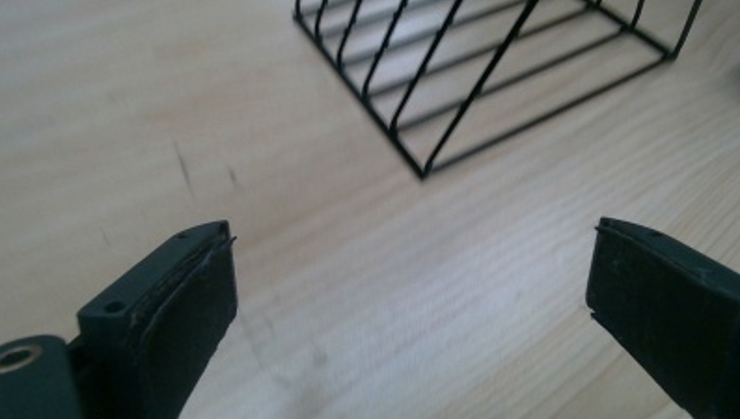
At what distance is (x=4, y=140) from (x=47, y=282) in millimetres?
98

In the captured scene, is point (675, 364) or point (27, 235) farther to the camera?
point (27, 235)

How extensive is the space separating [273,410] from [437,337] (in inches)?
2.67

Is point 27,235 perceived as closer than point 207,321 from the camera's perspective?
No

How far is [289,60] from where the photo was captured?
251 millimetres

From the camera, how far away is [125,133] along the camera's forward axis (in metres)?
0.218

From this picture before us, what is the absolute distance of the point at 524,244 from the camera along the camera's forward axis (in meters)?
0.183

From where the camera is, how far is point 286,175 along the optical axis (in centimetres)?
20.3

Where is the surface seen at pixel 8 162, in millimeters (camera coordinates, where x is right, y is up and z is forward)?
(-187, 24, 206)

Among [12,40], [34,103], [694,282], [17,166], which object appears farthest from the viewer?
[12,40]

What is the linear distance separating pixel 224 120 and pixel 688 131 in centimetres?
25.6

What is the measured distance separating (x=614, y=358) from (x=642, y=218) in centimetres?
7.2

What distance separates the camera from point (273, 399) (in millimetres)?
148

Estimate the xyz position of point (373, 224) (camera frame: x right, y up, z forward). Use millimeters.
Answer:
(2, -7, 189)

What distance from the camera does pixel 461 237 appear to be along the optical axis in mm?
185

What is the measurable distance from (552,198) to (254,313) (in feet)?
0.487

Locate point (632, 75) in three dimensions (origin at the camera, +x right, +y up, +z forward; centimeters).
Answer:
(15.8, 8.1, 24.3)

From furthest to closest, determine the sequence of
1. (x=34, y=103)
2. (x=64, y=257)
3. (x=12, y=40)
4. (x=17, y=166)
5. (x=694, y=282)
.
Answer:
1. (x=12, y=40)
2. (x=34, y=103)
3. (x=17, y=166)
4. (x=64, y=257)
5. (x=694, y=282)

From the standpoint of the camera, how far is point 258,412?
0.479 feet

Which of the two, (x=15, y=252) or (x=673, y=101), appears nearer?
(x=15, y=252)

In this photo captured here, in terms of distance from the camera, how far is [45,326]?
16.2 centimetres

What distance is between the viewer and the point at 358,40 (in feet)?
0.859

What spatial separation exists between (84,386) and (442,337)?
12.9cm
